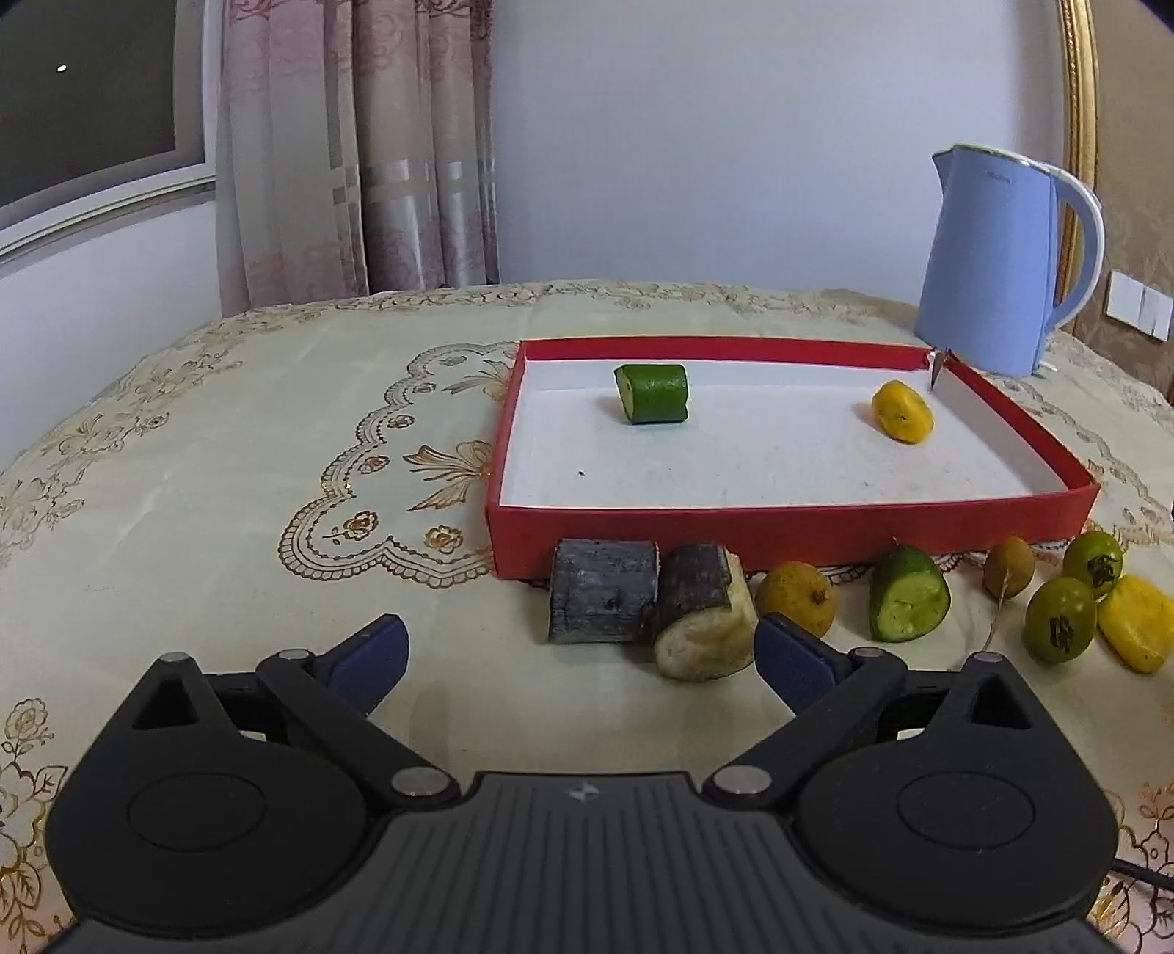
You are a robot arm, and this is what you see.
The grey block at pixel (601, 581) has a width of 33 mm.
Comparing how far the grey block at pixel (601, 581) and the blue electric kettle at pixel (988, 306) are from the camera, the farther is the blue electric kettle.
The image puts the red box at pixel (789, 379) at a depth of 356 mm.
